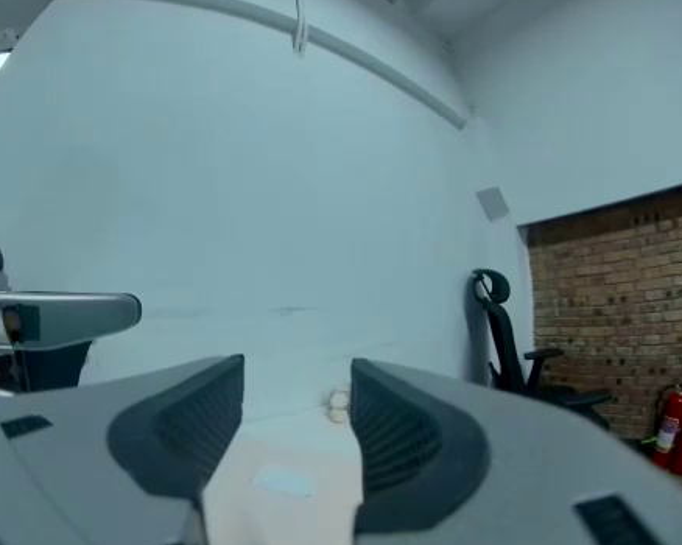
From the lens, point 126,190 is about 371 millimeters away.
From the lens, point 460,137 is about 1411 millimeters away.
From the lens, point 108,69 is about 293 millimeters away.
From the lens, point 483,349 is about 1307 millimeters away.
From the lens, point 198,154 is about 473 millimeters away.
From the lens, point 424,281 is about 967 millimeters away.
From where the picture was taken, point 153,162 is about 405 millimeters away.
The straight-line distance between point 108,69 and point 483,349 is 2038 millimeters.
